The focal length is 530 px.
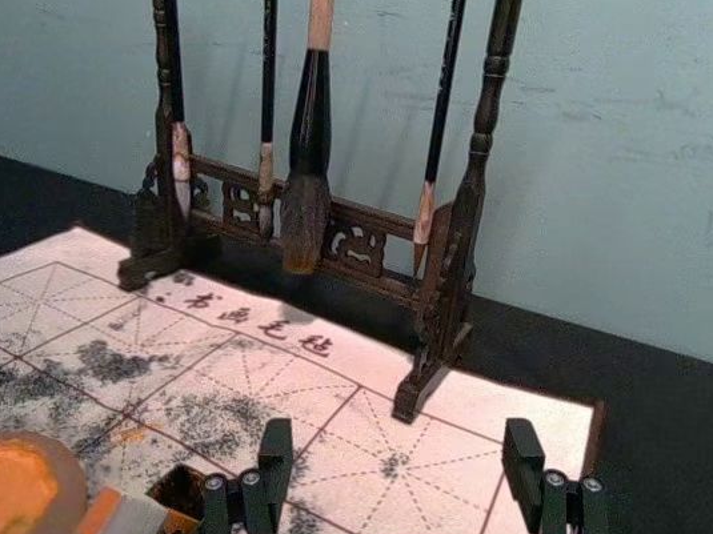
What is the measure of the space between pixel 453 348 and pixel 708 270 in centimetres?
19.7

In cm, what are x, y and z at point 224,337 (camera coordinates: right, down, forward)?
(-9.3, 5.0, 37.3)

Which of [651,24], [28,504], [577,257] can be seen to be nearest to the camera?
[28,504]

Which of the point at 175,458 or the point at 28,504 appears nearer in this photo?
the point at 28,504

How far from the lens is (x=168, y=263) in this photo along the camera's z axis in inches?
17.49

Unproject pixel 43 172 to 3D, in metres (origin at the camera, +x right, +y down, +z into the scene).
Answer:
(-0.384, -0.116, 0.652)

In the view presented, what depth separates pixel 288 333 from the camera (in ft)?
1.256

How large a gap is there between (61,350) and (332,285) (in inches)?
8.05

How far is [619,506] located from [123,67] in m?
0.585

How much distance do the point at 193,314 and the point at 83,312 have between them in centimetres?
7.9

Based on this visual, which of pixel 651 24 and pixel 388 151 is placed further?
pixel 388 151

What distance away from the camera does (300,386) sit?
332mm

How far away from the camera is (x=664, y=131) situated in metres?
0.352

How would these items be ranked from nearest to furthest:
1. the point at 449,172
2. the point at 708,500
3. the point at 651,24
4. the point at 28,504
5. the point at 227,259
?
the point at 28,504
the point at 708,500
the point at 651,24
the point at 449,172
the point at 227,259

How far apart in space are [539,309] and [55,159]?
59.4cm

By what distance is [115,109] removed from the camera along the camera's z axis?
0.583 m

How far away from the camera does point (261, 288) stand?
1.440ft

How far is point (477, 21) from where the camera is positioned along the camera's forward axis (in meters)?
0.387

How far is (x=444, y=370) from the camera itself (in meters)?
0.346

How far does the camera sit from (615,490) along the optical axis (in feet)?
0.903

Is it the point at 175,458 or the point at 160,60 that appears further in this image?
the point at 160,60

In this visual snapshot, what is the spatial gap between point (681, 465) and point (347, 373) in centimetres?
20.5

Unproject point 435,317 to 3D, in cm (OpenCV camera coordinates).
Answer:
(4.6, 3.0, 30.6)
